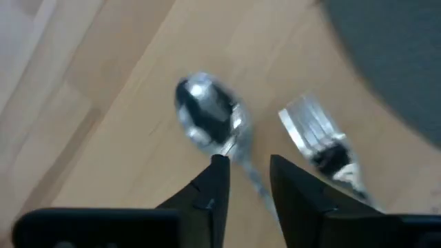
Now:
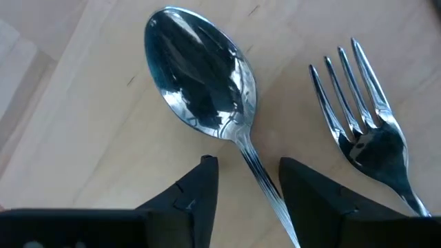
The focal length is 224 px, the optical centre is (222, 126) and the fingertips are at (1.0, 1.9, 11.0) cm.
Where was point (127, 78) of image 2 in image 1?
[153, 125]
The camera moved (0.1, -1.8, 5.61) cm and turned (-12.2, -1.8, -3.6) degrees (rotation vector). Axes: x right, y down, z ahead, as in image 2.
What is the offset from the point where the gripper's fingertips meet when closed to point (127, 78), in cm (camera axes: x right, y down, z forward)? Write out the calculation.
Same point in image 1: (153, 125)
Lens distortion: small
With the camera's turn undone = (153, 125) rotated by (12.2, 1.8, 3.6) degrees = (161, 73)
Parallax in x = 161 - 127 = 34 px
Pixels from centre = 161 - 222 = -61 px
Depth = (focal length · move right - pixels from centre · move ahead) / parallax = (224 · 0.1 - (-61) · 5.61) / 34 = (22.4 - (-342.21)) / 34 = 364.61 / 34 = 10.7 cm
Right of the camera = (x - centre x) · depth / focal length = (127 - 222) · 10.7 / 224 = -4.5 cm
Down from the camera = (y - centre y) · depth / focal length = (78 - 126) · 10.7 / 224 = -2.3 cm
From the fingertips = (right, down, depth) - fingertips = (-4.5, -2.3, 10.7) - (1.0, 1.9, 11.0) = (-5.5, -4.2, -0.3) cm
Between the fingers? no
